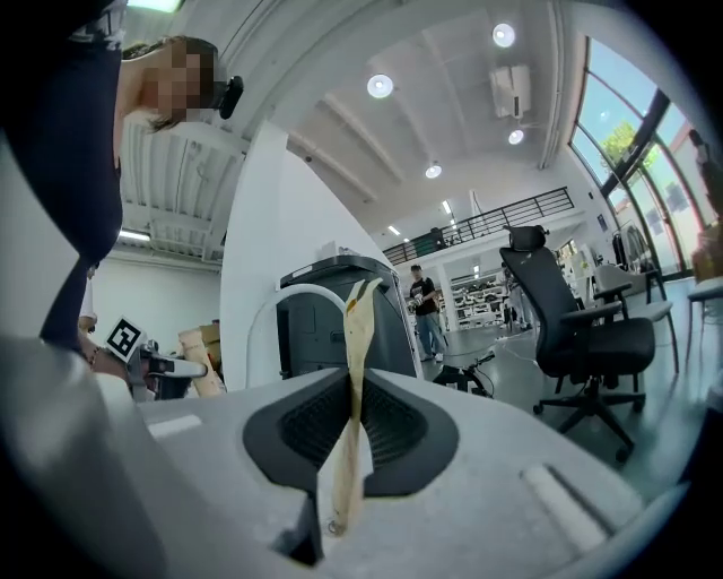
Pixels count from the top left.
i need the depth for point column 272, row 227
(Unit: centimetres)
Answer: 89 cm
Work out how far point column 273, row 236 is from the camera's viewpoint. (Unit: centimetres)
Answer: 89 cm
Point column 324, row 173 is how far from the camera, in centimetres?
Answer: 489 cm
